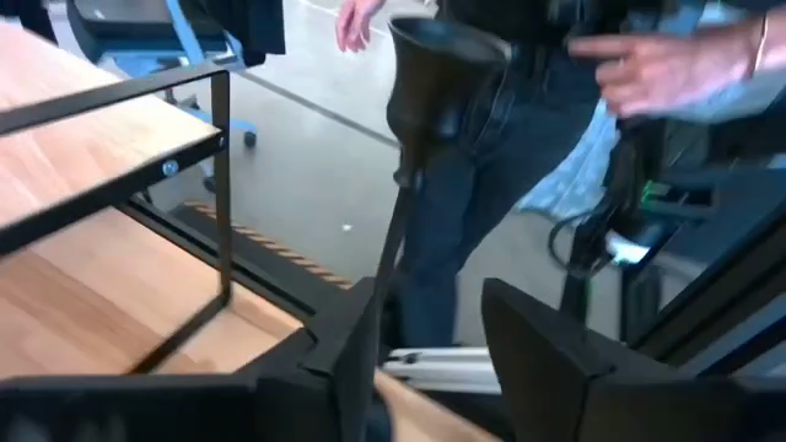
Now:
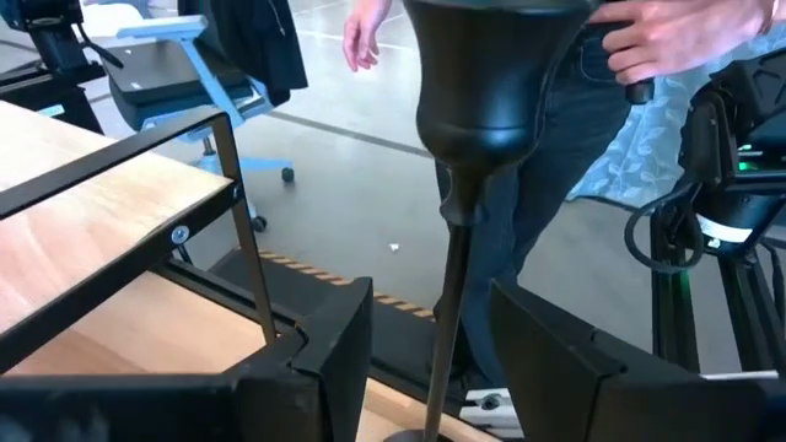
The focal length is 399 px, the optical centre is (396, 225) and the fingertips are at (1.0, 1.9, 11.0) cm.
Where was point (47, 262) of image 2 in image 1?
[52, 169]
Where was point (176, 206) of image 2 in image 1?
[169, 144]
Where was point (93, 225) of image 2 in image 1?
[94, 147]
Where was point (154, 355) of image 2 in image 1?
[110, 282]
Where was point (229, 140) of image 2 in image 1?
[226, 95]
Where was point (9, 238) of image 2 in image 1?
[16, 146]
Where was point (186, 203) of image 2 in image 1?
[178, 142]
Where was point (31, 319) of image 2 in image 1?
[36, 214]
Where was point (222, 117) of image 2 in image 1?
[224, 73]
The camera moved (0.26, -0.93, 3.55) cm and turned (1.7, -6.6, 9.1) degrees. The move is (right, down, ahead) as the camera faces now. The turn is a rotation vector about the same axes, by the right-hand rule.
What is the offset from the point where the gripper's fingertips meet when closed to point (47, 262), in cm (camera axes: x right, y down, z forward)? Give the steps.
In image 1: (52, 169)
Lens distortion: small
With the camera's turn undone = (52, 169) rotated by (-1.7, 6.6, -9.1) degrees = (122, 232)
Shift in x = 122 - 47 = 75 px
Pixels from centre = 122 - 396 = -274 px
Depth = (focal length · move right - pixels from centre · move ahead) / shift = (399 · 0.26 - (-274) · 3.55) / 75 = (103.74 - (-972.7)) / 75 = 1076.44 / 75 = 14.4 cm
Right of the camera ≈ -12.8 cm
Down from the camera ≈ 1.3 cm
From the fingertips = (right, down, depth) - fingertips = (-12.8, 1.3, 14.4) - (1.0, 1.9, 11.0) = (-13.8, -0.6, 3.4) cm
Would the fingertips close on that exact spot? no
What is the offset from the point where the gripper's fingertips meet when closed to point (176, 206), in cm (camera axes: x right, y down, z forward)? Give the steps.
In image 1: (169, 144)
Lens distortion: small
With the camera's turn undone = (169, 144) rotated by (-1.7, 6.6, -9.1) degrees = (219, 192)
Shift in x = 219 - 176 = 43 px
Pixels from centre = 219 - 396 = -177 px
Depth = (focal length · move right - pixels from centre · move ahead) / shift = (399 · 0.26 - (-177) · 3.55) / 43 = (103.74 - (-628.35)) / 43 = 732.09 / 43 = 17.0 cm
Right of the camera = (x - centre x) · depth / focal length = (176 - 396) · 17.0 / 399 = -9.4 cm
Down from the camera = (y - centre y) · depth / focal length = (206 - 225) · 17.0 / 399 = -0.8 cm
From the fingertips = (right, down, depth) - fingertips = (-9.4, -0.8, 17.0) - (1.0, 1.9, 11.0) = (-10.4, -2.7, 6.0) cm
Would the fingertips close on that exact spot? no
